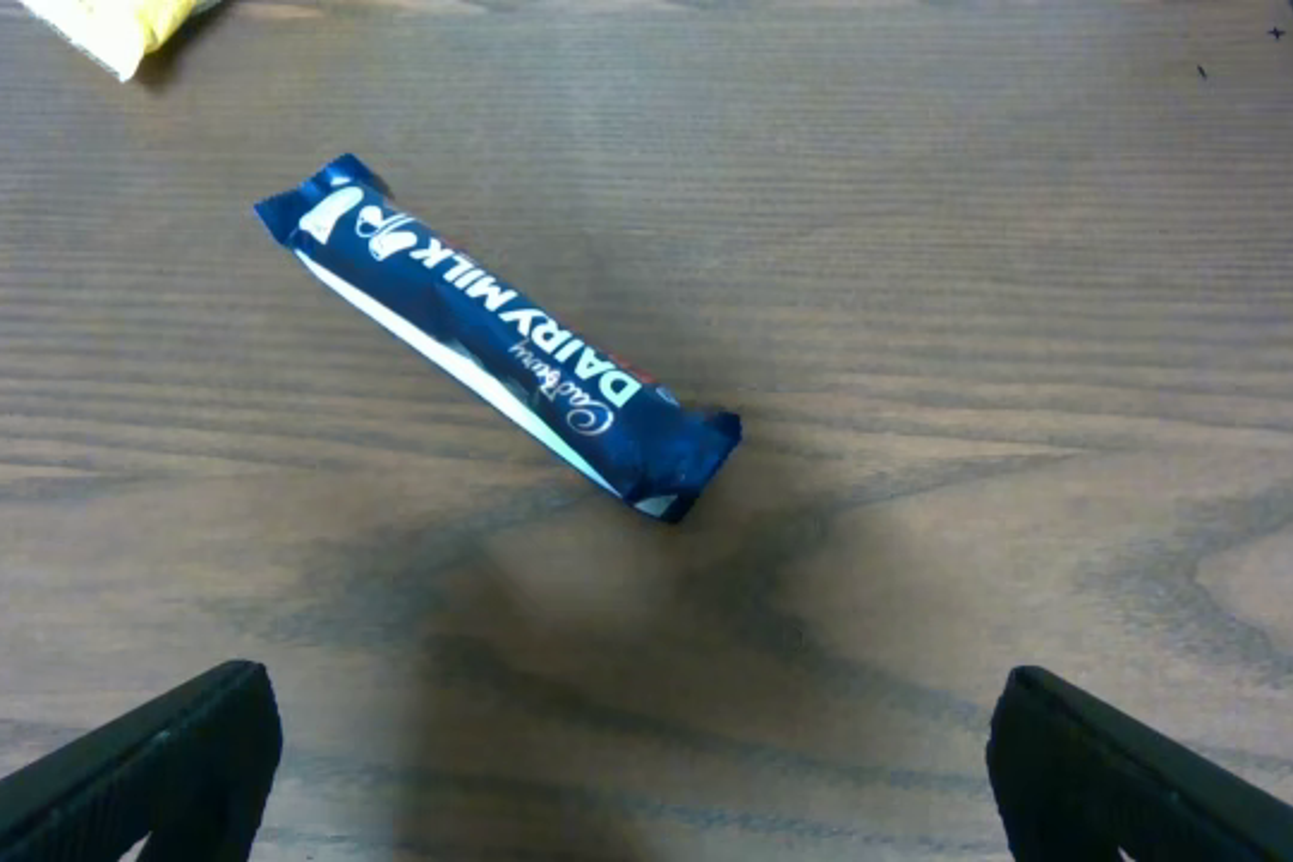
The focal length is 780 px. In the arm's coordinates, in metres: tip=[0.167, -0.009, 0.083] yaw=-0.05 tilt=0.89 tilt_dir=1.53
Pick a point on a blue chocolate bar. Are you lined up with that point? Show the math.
Blue chocolate bar: pixel (652, 446)
Spot straight below the gripper: (621, 748)
Gap right in the image ≈ 0.007 m
Gap up in the image ≈ 0.068 m
Image right, in the arm's axes = (cos(yaw), sin(yaw)) = (cos(-0.05), sin(-0.05)) = (0.999, -0.050)
Image up, in the arm's axes = (-sin(yaw), cos(yaw)) = (0.050, 0.999)
Move = gap right × image right + gap up × image up = 0.007 × (0.999, -0.050) + 0.068 × (0.050, 0.999) = (0.010, 0.068) m
New position = tip + move = (0.167, -0.009) + (0.010, 0.068) = (0.177, 0.059) m
Length of the move = √(0.010² + 0.068²) = 0.069 m
Lined up (within 0.02 m)? 0.069 ≥ 0.02, so no
